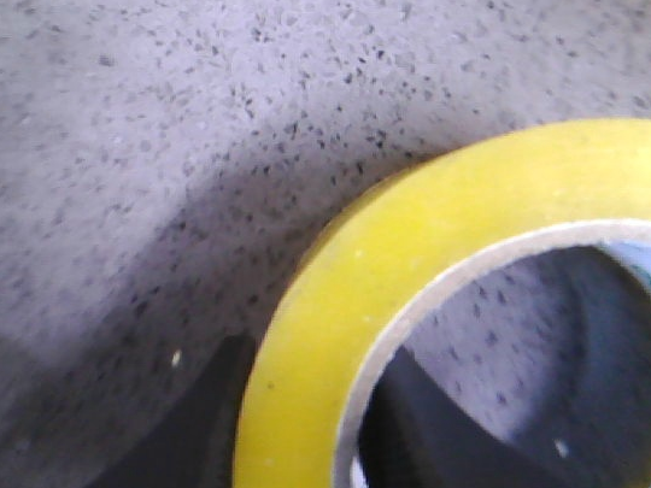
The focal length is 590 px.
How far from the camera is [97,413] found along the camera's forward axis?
5.47 inches

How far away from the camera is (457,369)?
0.433 feet

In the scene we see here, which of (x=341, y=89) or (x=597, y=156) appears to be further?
(x=341, y=89)

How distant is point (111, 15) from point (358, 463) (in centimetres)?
10.8

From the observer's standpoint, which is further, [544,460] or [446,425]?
[544,460]

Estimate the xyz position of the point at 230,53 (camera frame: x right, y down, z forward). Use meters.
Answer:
(-0.021, -0.043, 0.132)

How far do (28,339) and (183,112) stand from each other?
0.06 meters

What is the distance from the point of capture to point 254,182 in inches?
5.24

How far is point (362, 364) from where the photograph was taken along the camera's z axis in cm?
8.2

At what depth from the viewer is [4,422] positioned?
5.50 inches

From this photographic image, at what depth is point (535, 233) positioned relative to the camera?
0.08 meters

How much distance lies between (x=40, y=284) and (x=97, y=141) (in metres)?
0.04

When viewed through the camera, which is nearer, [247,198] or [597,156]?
[597,156]

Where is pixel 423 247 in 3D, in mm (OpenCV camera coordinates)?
(13, 0, 80)

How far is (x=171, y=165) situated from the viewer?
134 millimetres

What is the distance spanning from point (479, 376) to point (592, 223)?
0.06 m

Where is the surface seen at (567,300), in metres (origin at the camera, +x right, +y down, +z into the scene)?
(0.051, 0.012, 0.126)

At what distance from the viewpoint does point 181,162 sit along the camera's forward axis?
0.438ft

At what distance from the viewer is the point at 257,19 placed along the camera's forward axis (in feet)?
0.43

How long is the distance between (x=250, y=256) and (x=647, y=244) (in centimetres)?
8.1

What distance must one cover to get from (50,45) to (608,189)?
0.12m
